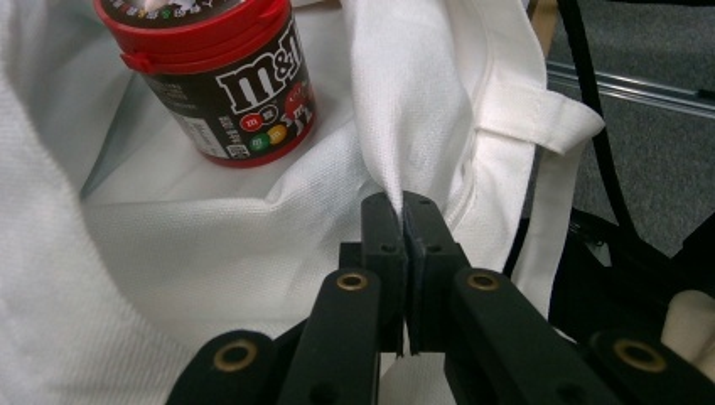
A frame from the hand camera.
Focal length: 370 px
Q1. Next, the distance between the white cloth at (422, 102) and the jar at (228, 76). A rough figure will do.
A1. about 7 centimetres

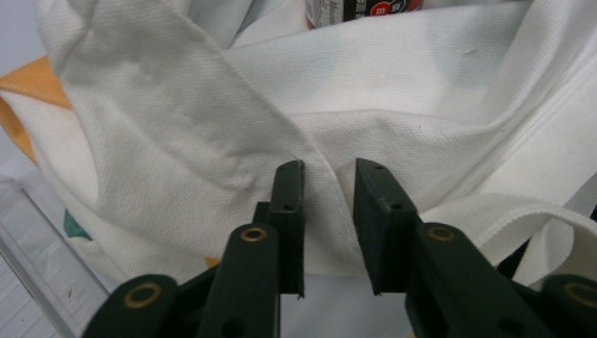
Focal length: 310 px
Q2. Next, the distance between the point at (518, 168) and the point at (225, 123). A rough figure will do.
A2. about 11 centimetres

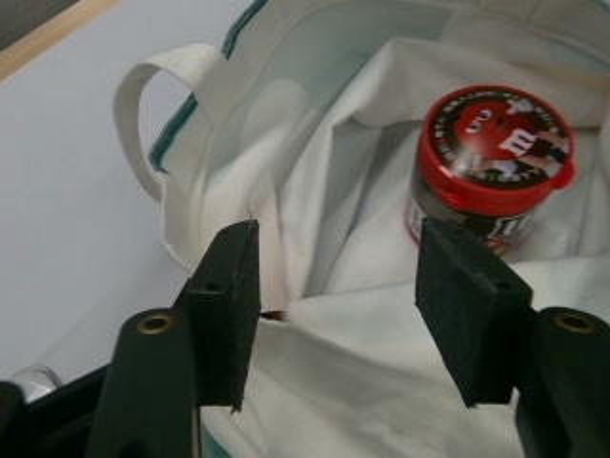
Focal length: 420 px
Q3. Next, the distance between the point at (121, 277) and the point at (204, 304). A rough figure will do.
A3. about 20 centimetres

